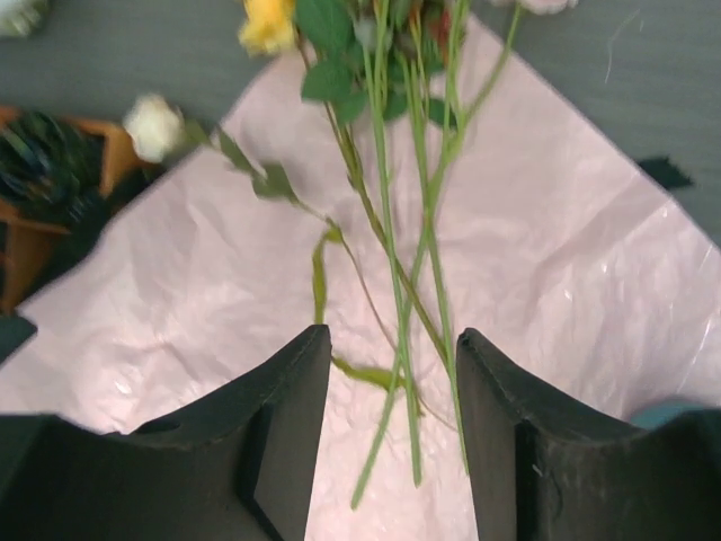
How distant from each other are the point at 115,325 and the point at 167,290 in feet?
0.160

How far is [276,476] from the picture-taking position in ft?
0.284

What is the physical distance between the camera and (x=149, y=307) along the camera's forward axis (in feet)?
1.383

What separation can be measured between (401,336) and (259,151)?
193mm

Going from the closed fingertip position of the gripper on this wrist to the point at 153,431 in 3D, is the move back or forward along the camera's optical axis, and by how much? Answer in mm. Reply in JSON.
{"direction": "back", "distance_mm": 76}

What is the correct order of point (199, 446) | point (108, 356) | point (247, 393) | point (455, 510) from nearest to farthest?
point (199, 446) < point (247, 393) < point (455, 510) < point (108, 356)

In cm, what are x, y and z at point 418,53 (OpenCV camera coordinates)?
(4.3, -16.0, 35.9)

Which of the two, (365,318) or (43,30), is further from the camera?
(43,30)

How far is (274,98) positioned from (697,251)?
34.4cm

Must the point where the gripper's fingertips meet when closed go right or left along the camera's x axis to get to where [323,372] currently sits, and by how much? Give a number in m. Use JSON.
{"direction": "left", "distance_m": 0.019}

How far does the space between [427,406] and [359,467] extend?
7.9 centimetres

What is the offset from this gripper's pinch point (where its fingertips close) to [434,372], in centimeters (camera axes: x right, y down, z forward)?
(5.0, 6.2, 23.6)

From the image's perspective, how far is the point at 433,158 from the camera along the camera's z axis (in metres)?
0.375

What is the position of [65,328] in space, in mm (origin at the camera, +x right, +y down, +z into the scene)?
(-239, 48, 414)

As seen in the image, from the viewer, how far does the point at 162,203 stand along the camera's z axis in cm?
42.0

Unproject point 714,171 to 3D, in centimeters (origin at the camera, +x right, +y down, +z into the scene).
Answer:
(25.0, -7.0, 32.3)

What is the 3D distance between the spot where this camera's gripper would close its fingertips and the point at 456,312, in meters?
0.238

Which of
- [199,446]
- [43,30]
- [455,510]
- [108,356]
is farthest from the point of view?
[43,30]

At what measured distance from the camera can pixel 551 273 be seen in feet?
1.159

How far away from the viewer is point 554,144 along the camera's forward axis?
350 mm

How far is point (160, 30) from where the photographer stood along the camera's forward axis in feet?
1.427

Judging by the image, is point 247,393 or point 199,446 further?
point 247,393

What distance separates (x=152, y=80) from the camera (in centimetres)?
44.1

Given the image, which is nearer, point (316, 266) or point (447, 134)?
point (447, 134)

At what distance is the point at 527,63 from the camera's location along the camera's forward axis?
0.354 m

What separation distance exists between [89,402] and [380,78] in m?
0.351

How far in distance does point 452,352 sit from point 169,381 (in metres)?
0.237
